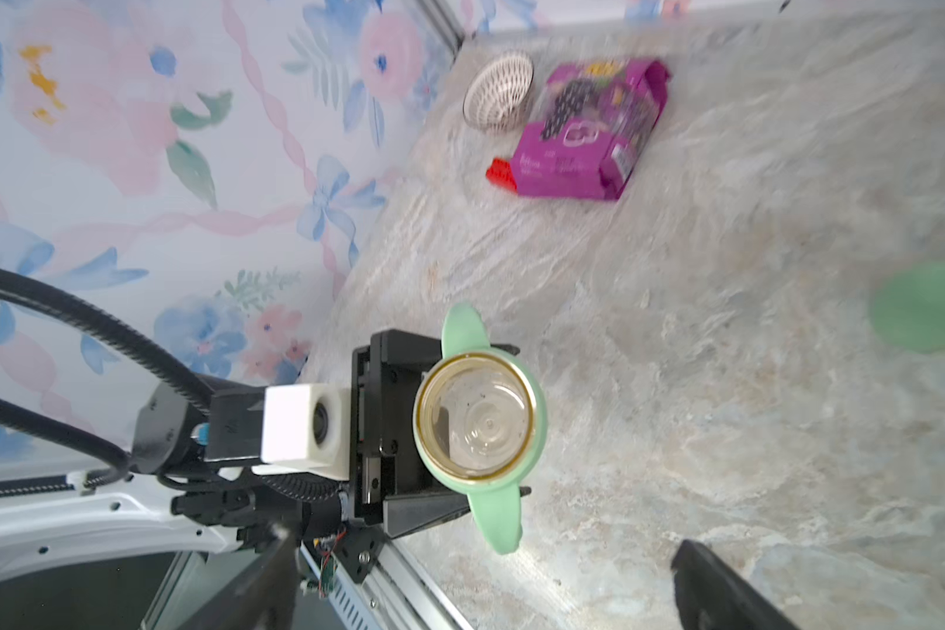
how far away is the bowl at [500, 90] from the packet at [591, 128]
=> ~22.6 cm
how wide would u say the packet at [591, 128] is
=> ~14.1 cm
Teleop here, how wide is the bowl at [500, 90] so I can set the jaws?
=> ~8.5 cm
